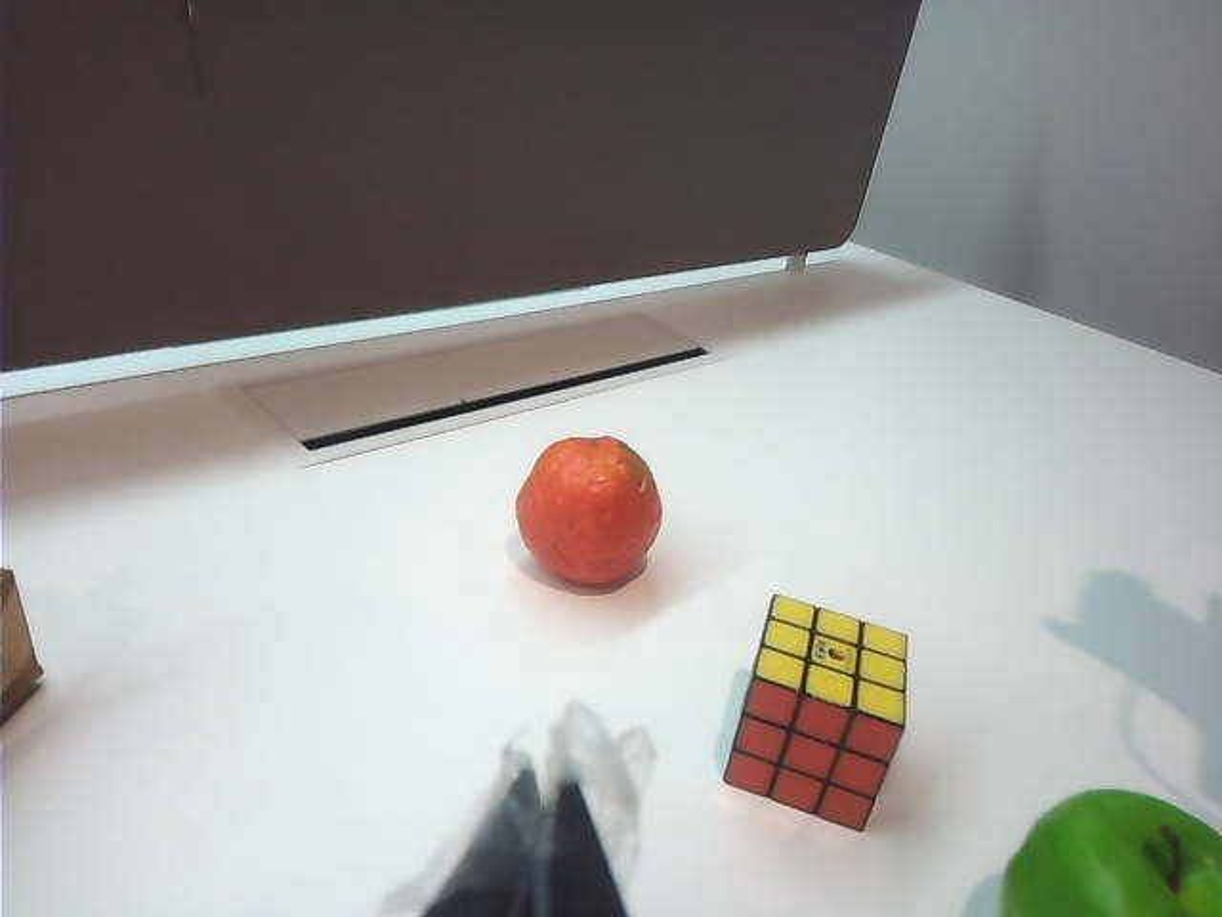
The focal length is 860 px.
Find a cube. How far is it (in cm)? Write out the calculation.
Position in the image: (825, 705)
Edges: (795, 807), (851, 618)
Size in the image = √((851 − 795)² + (807 − 618)²) = 197 px
True size ≈ 7.8 cm
Distance = focal length × true size / size in the image = 860 × 7.8 / 197 = 34.1 cm
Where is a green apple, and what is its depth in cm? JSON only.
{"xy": [1110, 851], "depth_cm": 26.4}
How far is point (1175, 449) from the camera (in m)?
0.727
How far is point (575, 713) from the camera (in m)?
0.371
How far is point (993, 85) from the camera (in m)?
1.199
